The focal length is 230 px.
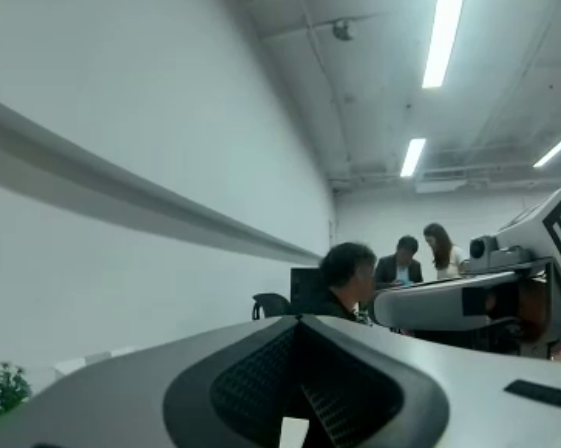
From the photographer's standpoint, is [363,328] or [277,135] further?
[277,135]

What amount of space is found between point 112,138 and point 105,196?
0.239 meters

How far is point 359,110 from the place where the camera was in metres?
3.018

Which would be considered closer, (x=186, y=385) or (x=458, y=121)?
(x=186, y=385)

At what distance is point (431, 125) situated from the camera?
124.70 inches

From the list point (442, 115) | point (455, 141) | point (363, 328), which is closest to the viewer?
point (363, 328)

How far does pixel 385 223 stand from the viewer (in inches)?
195.02

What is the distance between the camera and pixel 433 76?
5.656 ft

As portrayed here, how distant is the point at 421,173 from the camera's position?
4.464 meters

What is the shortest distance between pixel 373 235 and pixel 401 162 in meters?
1.702

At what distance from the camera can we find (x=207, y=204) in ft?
3.556

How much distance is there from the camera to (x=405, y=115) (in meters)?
3.012

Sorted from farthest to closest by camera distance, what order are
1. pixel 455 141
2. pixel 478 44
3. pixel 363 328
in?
pixel 455 141
pixel 478 44
pixel 363 328

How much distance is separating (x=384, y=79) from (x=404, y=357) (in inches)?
128.83

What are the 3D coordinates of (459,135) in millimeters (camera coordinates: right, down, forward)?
(3179, -1531, 3281)

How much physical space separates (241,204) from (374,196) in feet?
14.879

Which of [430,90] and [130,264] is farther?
[430,90]

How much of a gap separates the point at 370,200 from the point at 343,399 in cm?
556.6

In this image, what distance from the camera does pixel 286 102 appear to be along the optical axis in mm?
2467

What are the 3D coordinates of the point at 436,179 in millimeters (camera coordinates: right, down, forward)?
(3402, -911, 4404)

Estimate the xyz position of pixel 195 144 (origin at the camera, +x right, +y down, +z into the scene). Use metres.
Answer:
(-0.397, -0.360, 1.016)

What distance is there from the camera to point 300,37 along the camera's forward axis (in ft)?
6.201

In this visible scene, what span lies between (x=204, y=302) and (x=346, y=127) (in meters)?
3.261
